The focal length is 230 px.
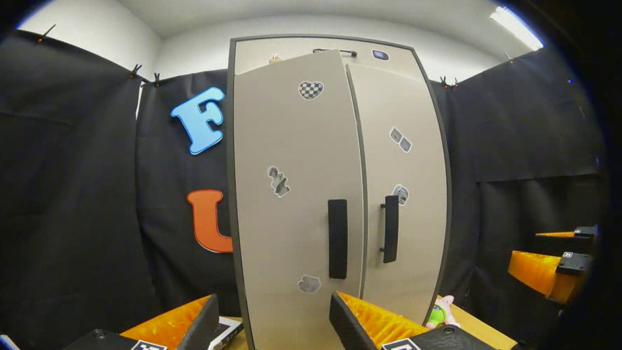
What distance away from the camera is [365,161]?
369 millimetres

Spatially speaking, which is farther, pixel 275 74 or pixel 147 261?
pixel 147 261

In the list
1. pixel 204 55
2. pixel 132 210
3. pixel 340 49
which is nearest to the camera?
pixel 340 49

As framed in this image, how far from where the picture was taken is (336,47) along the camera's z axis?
508mm

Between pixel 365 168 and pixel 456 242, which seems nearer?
pixel 365 168

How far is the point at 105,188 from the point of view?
60.5cm

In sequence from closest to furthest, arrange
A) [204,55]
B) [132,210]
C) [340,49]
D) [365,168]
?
[365,168] < [340,49] < [132,210] < [204,55]

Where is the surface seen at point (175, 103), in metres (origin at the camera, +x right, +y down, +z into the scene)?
(-0.659, -0.439, 0.924)

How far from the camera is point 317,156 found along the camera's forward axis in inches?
15.24

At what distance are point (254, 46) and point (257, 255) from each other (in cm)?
58.9

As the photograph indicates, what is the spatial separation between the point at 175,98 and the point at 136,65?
13.19 inches

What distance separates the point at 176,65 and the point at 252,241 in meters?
1.701

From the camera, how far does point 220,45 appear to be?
1382 millimetres

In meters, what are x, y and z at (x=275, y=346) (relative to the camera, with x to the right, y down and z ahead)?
(-0.071, 0.492, 0.403)

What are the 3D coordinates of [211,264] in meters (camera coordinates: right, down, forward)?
(-0.445, 0.460, 0.862)

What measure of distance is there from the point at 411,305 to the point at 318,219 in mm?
383

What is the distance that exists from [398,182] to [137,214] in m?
1.071

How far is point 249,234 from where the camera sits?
16.89 inches

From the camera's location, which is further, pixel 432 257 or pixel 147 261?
pixel 147 261

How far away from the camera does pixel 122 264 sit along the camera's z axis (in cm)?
60.7

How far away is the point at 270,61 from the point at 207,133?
61.8 centimetres

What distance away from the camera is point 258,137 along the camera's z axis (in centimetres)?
43.0

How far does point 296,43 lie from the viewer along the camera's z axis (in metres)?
0.500
